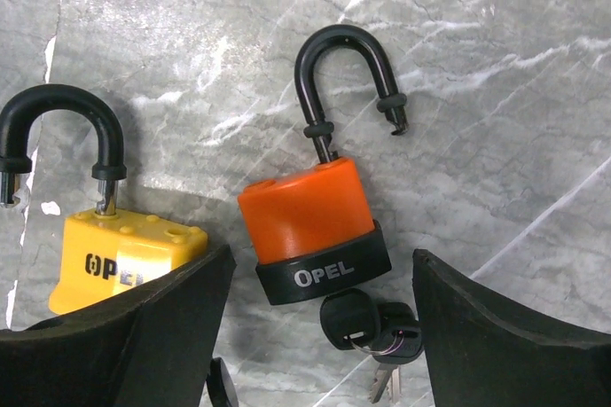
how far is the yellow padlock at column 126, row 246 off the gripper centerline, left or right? left by 6.1 cm
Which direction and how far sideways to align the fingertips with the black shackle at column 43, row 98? left by 8.3 cm
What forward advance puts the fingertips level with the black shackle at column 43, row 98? 1.9 cm
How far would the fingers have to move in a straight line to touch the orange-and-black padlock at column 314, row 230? 2.3 cm
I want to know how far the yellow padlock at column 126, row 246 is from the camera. 12.4 cm
